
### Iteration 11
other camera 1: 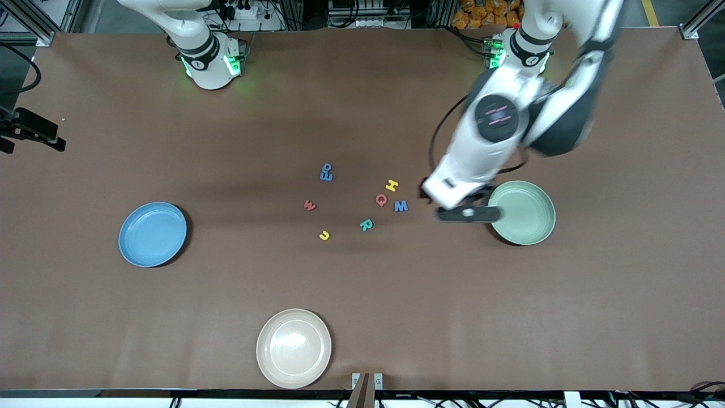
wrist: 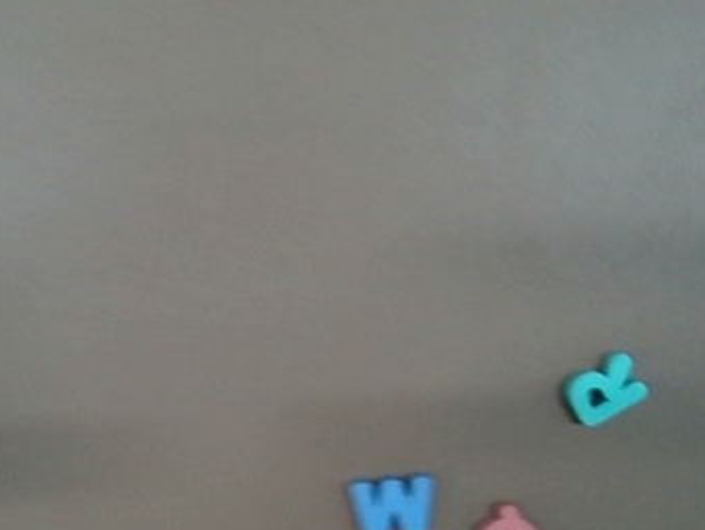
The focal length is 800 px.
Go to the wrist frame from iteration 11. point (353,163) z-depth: 38 centimeters

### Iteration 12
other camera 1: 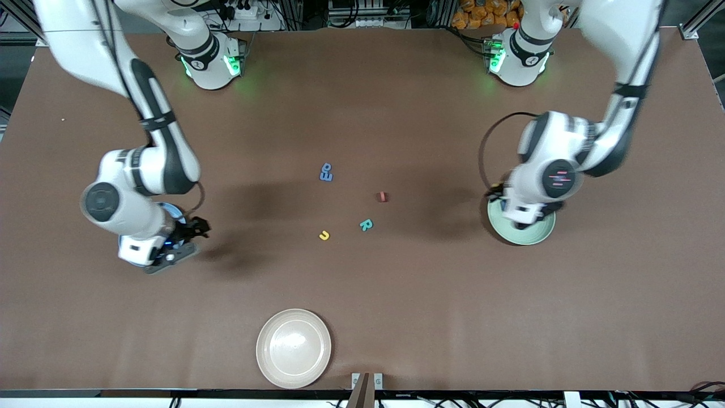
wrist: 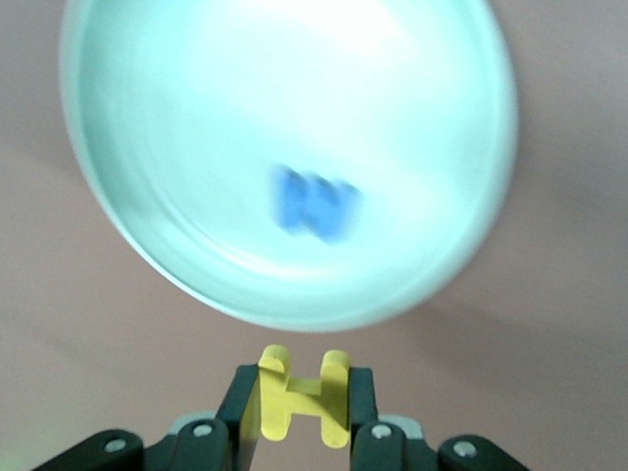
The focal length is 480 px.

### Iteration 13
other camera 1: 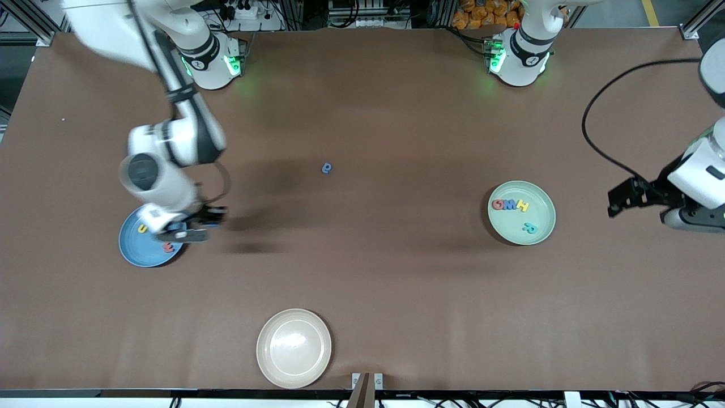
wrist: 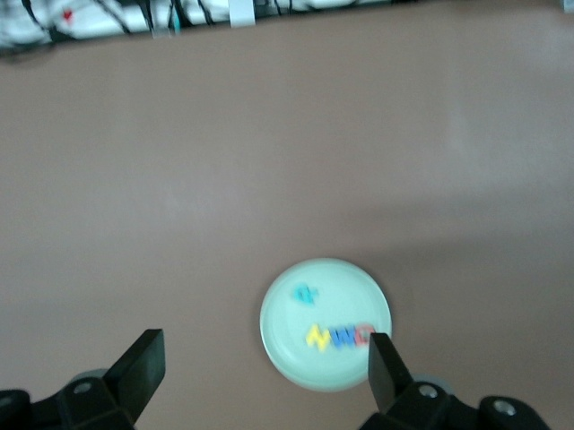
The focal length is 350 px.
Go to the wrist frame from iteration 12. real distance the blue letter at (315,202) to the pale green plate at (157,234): 9 centimeters
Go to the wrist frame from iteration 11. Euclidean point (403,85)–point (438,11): 4 centimeters
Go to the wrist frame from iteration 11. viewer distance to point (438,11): 38 centimeters
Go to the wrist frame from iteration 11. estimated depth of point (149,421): 38 centimeters
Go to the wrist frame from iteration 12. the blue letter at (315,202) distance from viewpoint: 24 centimeters
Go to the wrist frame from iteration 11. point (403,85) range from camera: 38 centimeters
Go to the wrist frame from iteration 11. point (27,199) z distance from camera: 37 centimeters
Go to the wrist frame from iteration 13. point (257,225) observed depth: 55 centimeters
